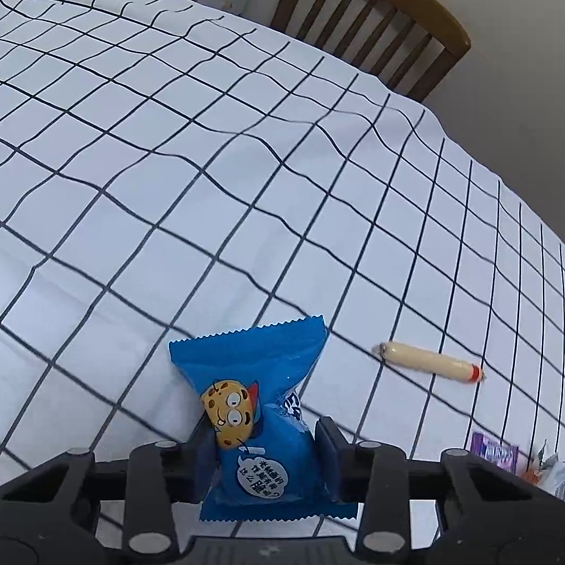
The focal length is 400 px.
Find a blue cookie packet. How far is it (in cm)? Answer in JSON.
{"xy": [258, 438], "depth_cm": 13.0}
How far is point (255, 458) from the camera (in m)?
0.127
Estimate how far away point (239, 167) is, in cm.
24.6
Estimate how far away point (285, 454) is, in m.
0.126
